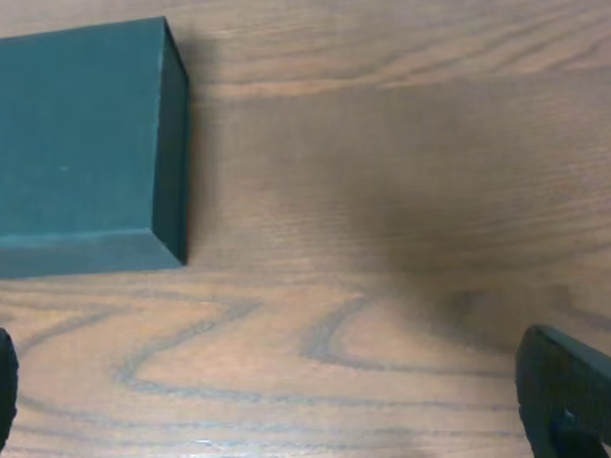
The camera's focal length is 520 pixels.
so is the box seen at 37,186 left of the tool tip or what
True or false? true
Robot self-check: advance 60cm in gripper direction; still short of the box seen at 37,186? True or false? false
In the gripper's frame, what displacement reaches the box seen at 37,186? left 15.2cm, then down 8.0cm, then forward 24.5cm
